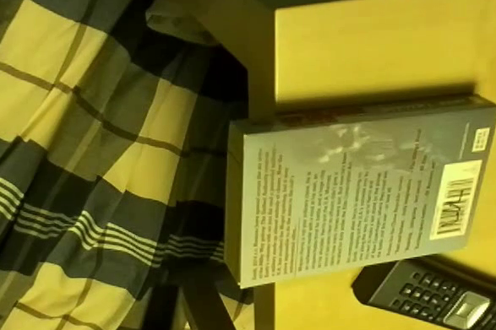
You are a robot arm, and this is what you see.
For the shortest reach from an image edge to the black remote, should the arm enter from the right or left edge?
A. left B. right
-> B.
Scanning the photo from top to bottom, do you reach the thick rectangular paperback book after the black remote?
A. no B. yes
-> A.
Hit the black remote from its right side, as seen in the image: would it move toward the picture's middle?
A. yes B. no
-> A.
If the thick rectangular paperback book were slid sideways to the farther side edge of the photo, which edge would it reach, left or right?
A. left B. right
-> A.
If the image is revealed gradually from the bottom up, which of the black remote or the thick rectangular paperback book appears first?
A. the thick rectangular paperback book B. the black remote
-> B.
